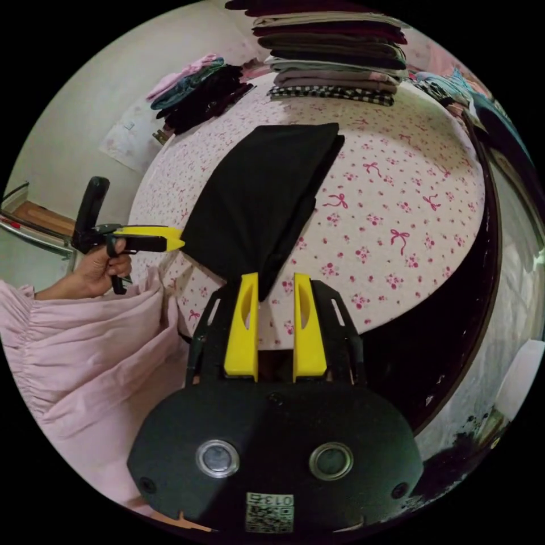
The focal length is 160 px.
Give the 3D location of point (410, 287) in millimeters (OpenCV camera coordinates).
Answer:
(175, 14, 153)

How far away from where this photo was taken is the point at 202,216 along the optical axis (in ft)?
1.006

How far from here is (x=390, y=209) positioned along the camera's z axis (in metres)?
0.177

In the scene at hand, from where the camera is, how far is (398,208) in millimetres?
172

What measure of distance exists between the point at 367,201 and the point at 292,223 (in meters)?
0.118

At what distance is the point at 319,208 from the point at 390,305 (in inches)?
6.56

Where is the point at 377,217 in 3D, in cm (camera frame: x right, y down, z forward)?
(14.8, -8.1, 18.4)

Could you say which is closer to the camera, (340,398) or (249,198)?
(340,398)

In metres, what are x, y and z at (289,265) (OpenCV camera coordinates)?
(0.027, -0.014, 0.221)

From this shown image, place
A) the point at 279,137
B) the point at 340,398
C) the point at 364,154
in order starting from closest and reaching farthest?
the point at 340,398, the point at 364,154, the point at 279,137

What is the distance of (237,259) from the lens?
0.251m

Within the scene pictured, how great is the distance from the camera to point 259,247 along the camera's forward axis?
0.236 meters

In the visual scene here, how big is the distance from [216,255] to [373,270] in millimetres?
248

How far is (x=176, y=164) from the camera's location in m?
0.473

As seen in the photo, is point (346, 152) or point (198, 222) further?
point (198, 222)

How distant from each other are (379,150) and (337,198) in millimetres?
150

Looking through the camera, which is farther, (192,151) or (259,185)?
(192,151)

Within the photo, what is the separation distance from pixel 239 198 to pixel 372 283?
0.855 ft

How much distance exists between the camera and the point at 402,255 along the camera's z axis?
16.3cm

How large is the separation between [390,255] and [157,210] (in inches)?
25.11

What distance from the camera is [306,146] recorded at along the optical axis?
25.0 centimetres

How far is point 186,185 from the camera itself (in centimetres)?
38.8

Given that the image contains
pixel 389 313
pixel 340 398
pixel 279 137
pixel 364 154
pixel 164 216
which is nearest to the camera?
pixel 340 398
